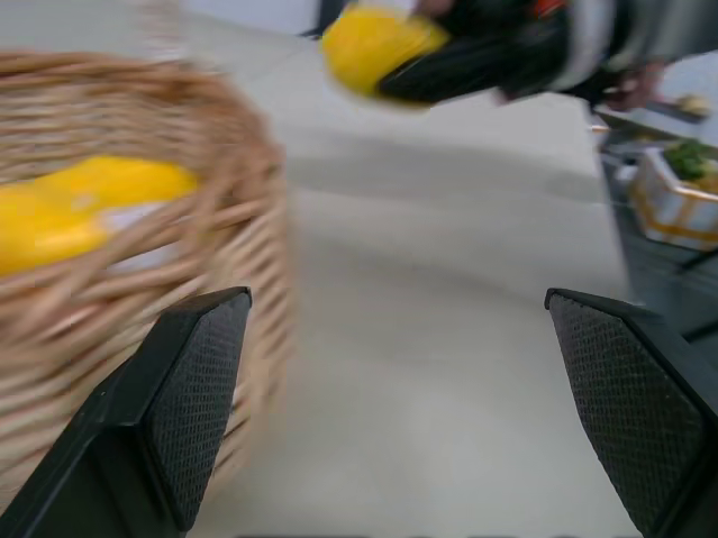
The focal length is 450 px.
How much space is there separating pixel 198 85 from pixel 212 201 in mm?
107

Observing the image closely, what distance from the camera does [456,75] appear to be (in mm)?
209

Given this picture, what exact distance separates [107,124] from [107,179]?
56 millimetres

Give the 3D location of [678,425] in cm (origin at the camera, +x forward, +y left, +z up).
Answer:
(6.1, -4.4, -2.2)

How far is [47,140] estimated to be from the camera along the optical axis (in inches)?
8.41

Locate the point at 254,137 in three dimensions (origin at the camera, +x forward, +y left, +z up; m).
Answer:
(0.145, 0.034, 0.043)

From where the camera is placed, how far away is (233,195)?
12.2 cm

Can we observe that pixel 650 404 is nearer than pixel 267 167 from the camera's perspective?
Yes

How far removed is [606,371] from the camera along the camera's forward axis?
79 millimetres

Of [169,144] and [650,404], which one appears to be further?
[169,144]

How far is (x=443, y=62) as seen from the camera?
0.677ft

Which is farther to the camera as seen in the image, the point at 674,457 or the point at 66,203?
the point at 66,203

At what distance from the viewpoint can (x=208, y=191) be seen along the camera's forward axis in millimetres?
112

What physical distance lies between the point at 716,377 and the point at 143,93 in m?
0.226

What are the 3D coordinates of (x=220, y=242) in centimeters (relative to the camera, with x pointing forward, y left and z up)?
(11.2, 3.5, 0.7)

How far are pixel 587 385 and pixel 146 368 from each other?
0.259 ft

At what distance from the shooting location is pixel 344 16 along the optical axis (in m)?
0.220

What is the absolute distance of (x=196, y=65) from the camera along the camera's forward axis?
0.652ft

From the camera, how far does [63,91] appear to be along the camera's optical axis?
0.205 m

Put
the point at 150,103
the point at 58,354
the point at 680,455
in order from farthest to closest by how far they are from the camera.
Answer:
the point at 150,103, the point at 58,354, the point at 680,455

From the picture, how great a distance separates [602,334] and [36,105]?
248 millimetres

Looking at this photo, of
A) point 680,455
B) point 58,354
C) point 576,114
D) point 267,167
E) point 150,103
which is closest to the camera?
point 680,455

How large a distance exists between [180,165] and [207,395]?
0.160 meters
